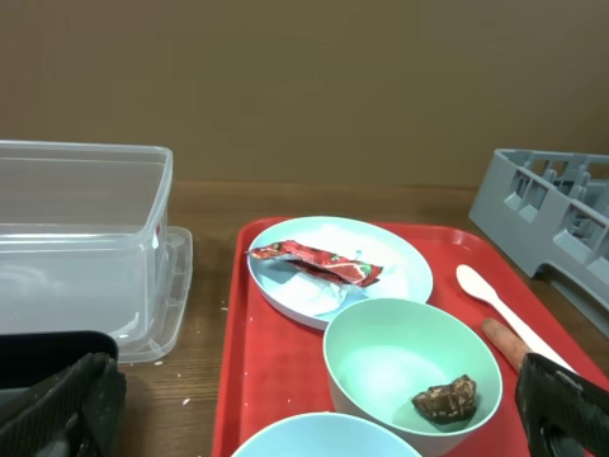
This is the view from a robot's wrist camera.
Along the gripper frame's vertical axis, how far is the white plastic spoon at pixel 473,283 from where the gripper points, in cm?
down by 16.4 cm
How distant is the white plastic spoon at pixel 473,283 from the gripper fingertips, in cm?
36.6 cm
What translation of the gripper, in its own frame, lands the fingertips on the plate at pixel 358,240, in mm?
right by 42 mm, then down by 142 mm, then forward by 340 mm
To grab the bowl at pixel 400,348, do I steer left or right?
right
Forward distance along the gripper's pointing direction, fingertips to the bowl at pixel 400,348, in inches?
7.3 in
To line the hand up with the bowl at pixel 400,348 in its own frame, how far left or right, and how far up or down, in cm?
right by 6.5 cm, then down by 15.9 cm
